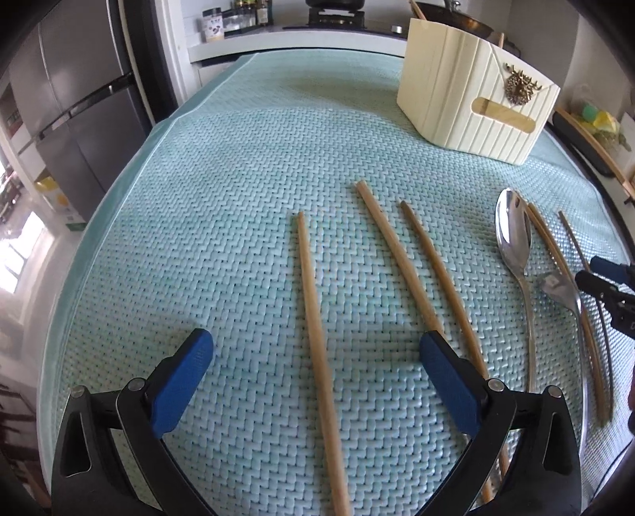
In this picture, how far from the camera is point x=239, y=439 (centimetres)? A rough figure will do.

approximately 9 centimetres

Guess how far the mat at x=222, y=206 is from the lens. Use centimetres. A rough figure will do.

approximately 15 centimetres

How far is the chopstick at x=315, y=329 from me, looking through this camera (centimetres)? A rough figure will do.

approximately 11 centimetres

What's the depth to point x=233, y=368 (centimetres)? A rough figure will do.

approximately 10 centimetres

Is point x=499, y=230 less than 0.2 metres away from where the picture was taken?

yes

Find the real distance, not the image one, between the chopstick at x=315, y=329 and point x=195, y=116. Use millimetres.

approximately 274 millimetres

